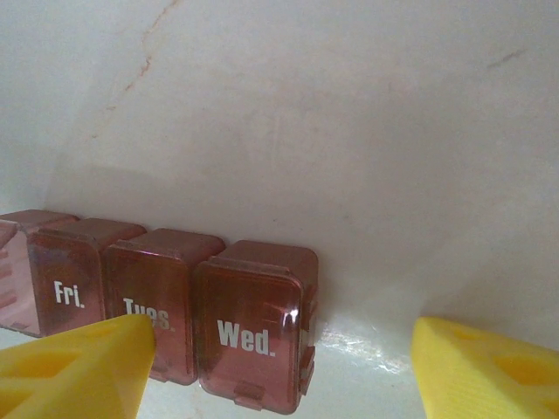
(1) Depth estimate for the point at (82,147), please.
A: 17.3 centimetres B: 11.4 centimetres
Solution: B
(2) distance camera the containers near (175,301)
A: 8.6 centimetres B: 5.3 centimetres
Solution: A
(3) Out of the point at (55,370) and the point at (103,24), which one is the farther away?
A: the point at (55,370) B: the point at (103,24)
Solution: B
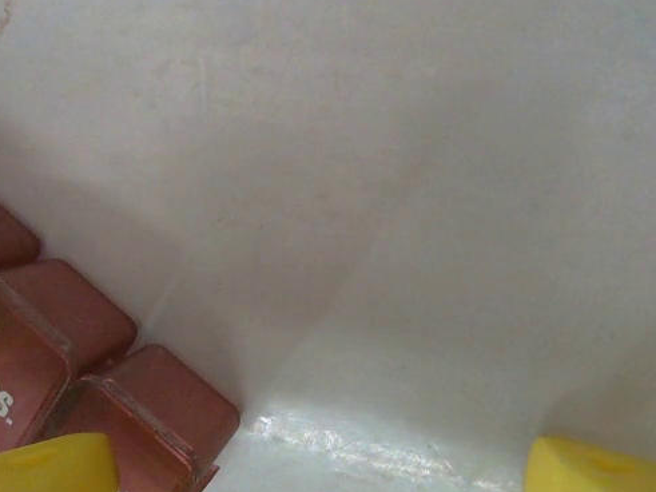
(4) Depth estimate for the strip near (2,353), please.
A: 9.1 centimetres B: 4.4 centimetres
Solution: A
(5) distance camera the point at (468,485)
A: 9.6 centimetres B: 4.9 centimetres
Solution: A
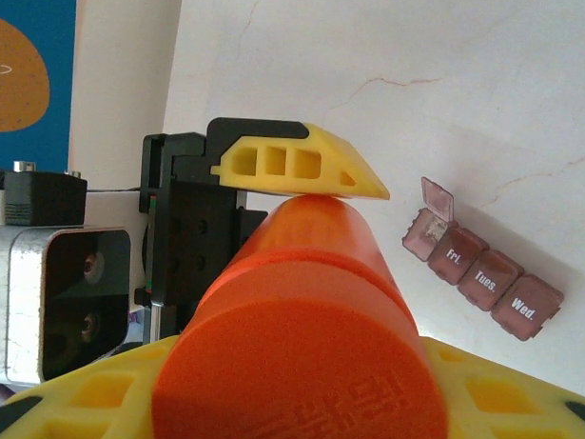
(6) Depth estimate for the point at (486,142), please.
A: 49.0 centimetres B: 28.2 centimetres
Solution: B
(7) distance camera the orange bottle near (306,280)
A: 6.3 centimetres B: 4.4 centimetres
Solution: A
